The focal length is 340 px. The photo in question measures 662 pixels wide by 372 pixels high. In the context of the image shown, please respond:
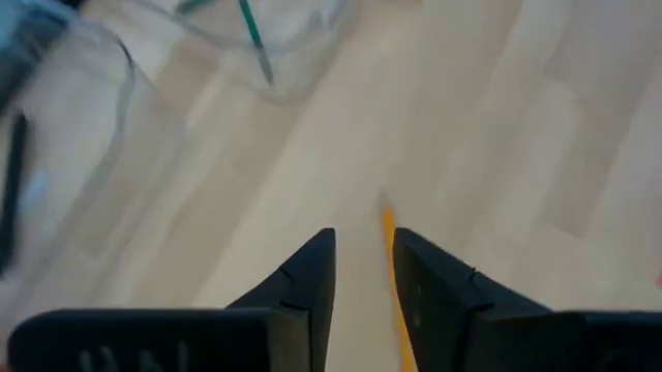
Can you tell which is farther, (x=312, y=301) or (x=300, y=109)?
(x=300, y=109)

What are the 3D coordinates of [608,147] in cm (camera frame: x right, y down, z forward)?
(26.4, -4.1, 31.9)

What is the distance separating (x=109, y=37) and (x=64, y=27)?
0.041 meters

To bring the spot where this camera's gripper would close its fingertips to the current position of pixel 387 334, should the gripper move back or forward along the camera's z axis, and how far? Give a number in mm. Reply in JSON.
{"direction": "forward", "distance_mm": 175}

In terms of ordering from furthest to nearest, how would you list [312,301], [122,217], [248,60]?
[248,60] → [122,217] → [312,301]

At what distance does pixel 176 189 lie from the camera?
0.298 m

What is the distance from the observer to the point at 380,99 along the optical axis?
0.319 metres

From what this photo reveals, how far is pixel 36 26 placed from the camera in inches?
11.83

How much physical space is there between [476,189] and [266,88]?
0.217 metres

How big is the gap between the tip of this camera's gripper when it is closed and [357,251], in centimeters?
18.9

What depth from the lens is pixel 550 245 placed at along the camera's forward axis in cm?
30.2

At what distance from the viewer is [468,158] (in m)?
0.312

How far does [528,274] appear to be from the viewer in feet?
0.975

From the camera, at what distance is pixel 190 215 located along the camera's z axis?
0.295 meters

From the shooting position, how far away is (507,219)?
30.4 cm

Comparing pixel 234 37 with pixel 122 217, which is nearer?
pixel 122 217

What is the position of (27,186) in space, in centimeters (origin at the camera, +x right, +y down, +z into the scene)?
(-27.1, -0.3, 29.3)

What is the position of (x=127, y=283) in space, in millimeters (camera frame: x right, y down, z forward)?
(-176, 80, 284)

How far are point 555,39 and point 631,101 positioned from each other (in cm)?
9.5

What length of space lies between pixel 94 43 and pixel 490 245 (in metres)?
0.415

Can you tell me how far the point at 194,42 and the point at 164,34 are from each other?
30 millimetres

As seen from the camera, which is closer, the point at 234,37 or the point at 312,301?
the point at 312,301

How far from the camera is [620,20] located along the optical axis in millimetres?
341

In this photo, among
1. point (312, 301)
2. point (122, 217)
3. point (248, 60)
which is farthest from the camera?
point (248, 60)

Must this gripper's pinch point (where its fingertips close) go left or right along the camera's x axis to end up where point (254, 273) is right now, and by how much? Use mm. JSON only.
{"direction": "left", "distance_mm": 78}

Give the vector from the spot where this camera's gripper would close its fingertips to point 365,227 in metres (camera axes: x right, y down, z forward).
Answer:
(0.018, 0.015, 0.189)

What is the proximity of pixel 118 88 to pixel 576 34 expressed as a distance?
45.3 cm
